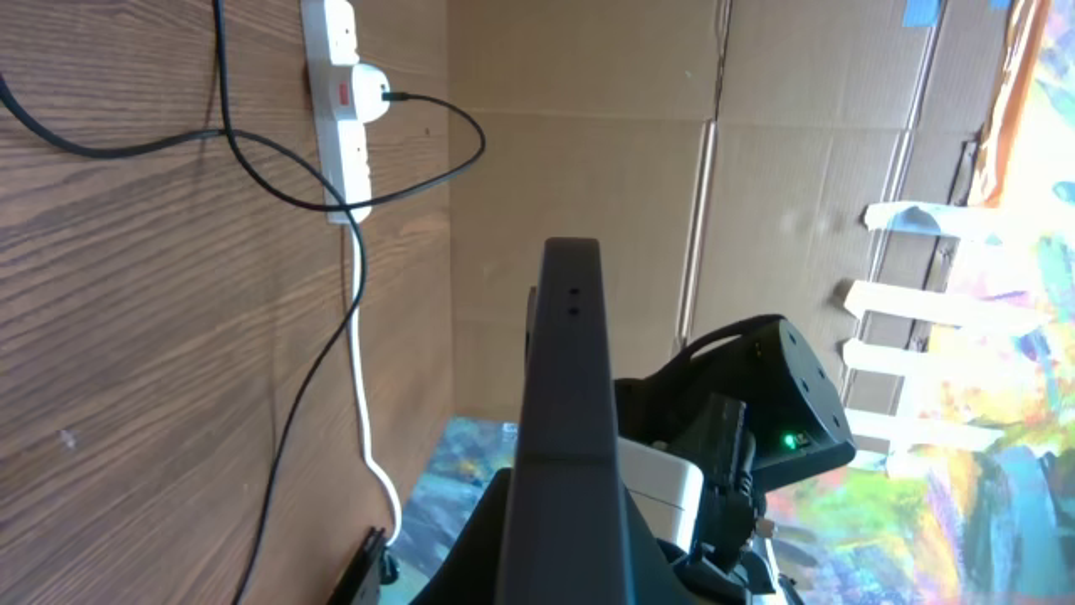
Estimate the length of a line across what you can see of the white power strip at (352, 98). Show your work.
Physical size ≈ 5.9 cm
Edge pixels: (315, 103), (380, 95)
Size in pixels = √((380 - 315)² + (103 - 95)²) = 65 px
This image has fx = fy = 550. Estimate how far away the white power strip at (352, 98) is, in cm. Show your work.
Depth = focal length × physical size / size in pixels = 550 × 5.9 / 65 = 49.9 cm
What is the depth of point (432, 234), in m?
0.886
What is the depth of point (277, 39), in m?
0.448
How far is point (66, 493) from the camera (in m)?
0.291
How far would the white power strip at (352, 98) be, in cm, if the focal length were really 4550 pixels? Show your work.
Depth = focal length × physical size / size in pixels = 4550 × 5.9 / 65 = 413.0 cm
